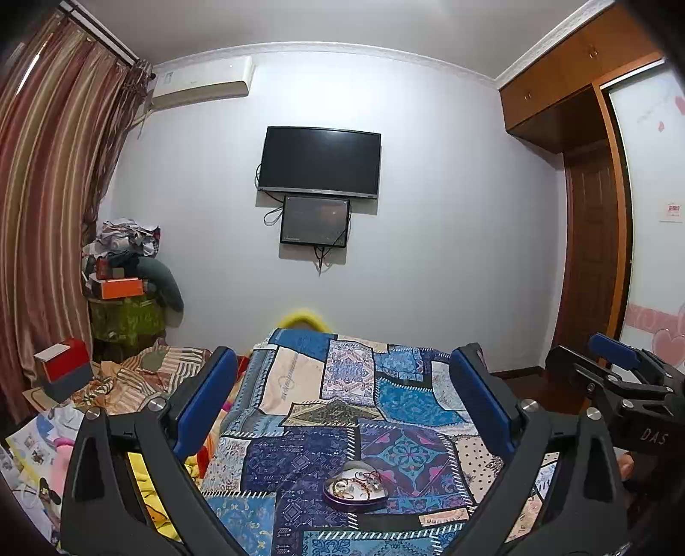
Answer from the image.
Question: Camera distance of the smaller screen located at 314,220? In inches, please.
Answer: Around 59.3 inches

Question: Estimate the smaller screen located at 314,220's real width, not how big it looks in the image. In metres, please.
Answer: Around 0.386 metres

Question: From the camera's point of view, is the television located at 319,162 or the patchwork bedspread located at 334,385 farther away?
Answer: The television

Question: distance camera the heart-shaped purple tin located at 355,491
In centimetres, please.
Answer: Around 30.3 centimetres

